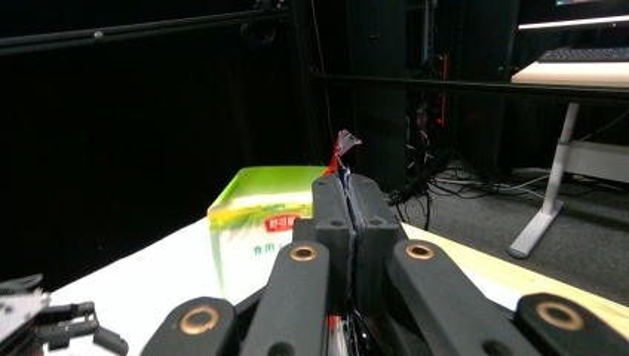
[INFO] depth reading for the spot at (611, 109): 1.4 metres
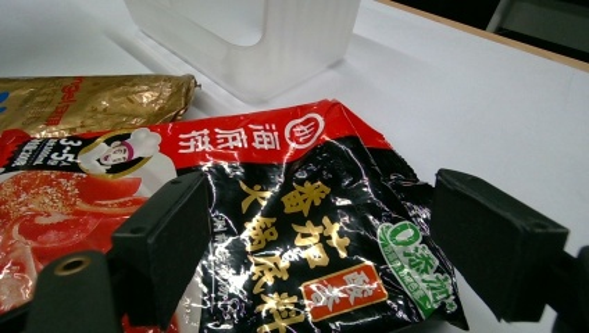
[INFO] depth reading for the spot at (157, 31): 0.3 metres
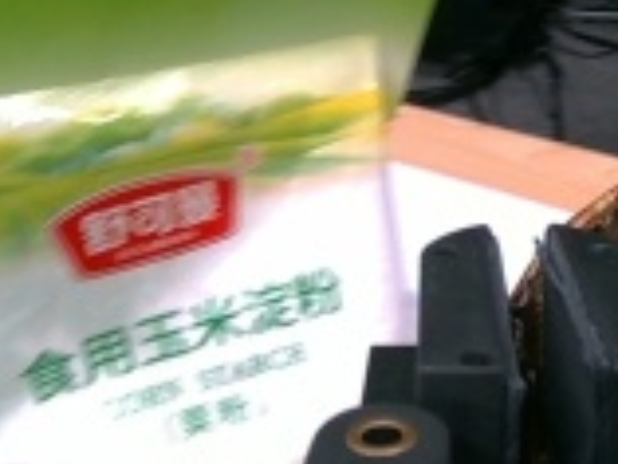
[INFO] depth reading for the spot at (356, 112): 0.2 metres
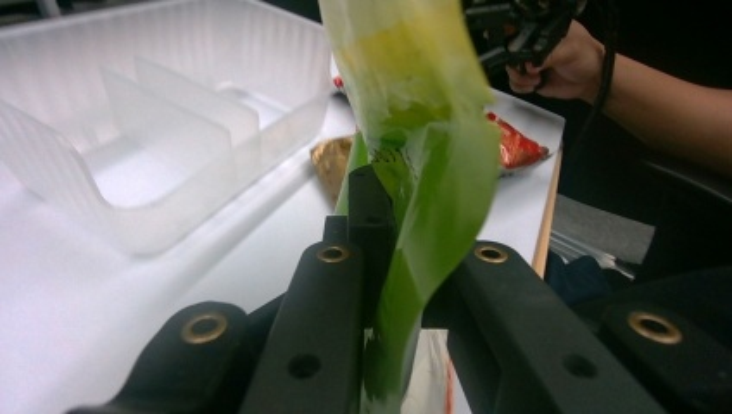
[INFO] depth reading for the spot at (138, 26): 0.3 metres
